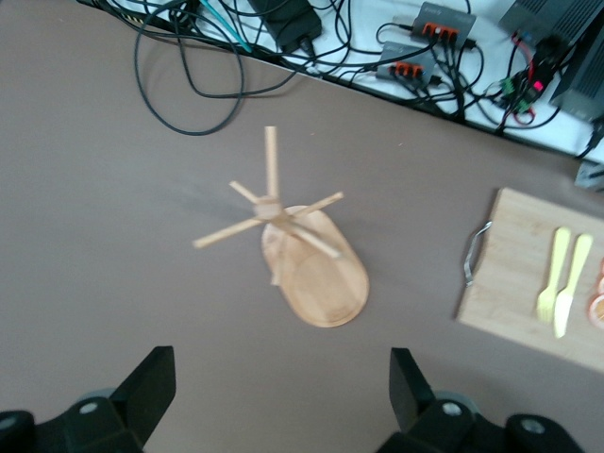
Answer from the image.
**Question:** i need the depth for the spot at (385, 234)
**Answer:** 63.0 centimeters

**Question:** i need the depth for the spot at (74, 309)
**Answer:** 63.9 centimeters

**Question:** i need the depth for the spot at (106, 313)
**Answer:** 63.7 centimeters

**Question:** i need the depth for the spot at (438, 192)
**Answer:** 63.2 centimeters

